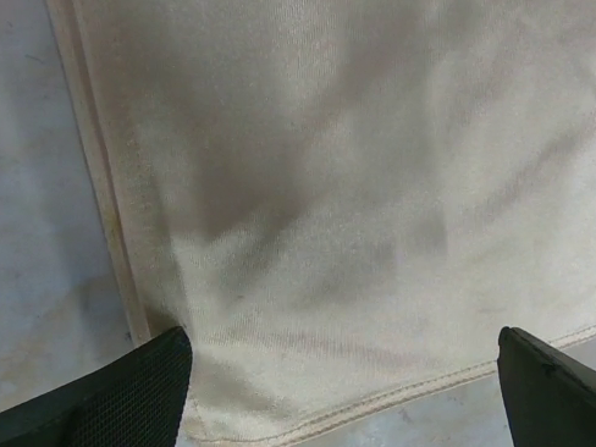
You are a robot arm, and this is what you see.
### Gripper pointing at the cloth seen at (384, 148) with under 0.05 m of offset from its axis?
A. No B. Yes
B

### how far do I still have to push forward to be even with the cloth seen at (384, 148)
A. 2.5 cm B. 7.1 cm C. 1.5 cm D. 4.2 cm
D

